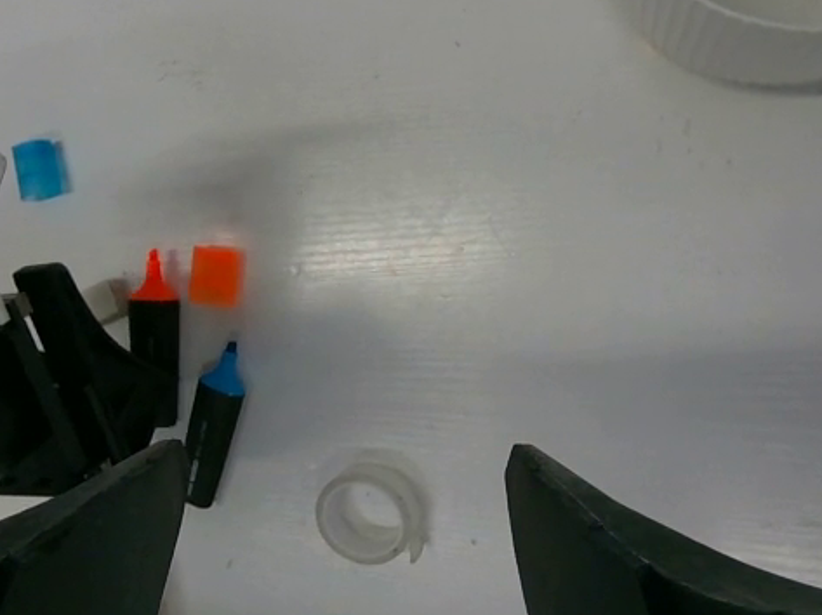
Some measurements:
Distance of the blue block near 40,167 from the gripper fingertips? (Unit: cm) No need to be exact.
33

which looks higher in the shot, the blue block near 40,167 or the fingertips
the blue block near 40,167

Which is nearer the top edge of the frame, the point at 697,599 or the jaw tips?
the jaw tips

